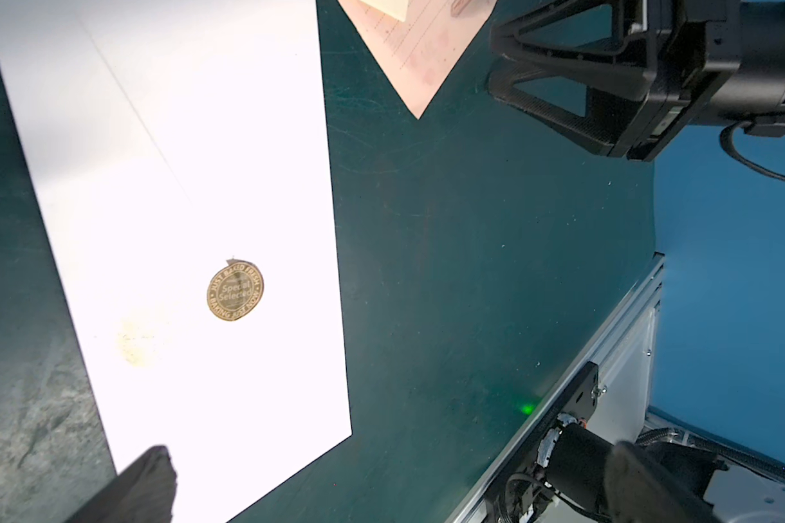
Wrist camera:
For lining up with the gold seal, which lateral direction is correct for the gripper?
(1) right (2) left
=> 2
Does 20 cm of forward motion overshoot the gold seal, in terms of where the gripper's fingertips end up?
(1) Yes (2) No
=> 1
